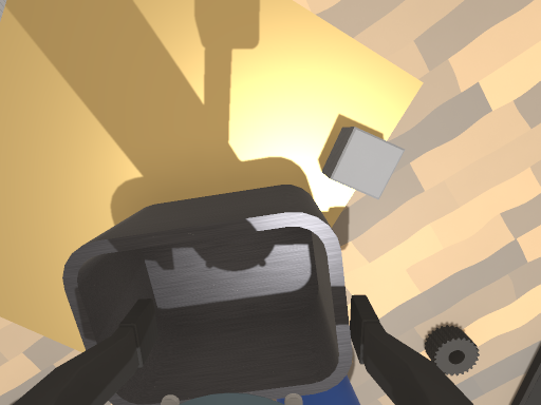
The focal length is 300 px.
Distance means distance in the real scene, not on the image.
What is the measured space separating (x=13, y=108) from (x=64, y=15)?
6.5 cm

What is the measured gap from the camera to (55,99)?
0.18 m

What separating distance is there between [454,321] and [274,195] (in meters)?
0.17

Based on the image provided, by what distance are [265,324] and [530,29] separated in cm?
24.3

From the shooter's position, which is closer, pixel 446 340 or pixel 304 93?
pixel 304 93

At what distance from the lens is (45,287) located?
0.702 feet

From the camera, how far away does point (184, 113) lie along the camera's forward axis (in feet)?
0.61

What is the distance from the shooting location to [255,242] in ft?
0.66

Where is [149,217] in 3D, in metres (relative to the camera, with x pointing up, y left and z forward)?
(-0.008, 0.066, 0.162)

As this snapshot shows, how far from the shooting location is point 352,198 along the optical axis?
0.20 metres

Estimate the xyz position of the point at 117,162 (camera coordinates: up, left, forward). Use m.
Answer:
(0.026, 0.099, 0.193)

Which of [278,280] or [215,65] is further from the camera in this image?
[278,280]

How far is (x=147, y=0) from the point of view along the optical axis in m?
0.17

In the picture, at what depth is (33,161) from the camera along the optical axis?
193 millimetres

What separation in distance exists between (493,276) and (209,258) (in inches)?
7.91

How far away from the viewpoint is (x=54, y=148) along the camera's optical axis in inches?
7.51
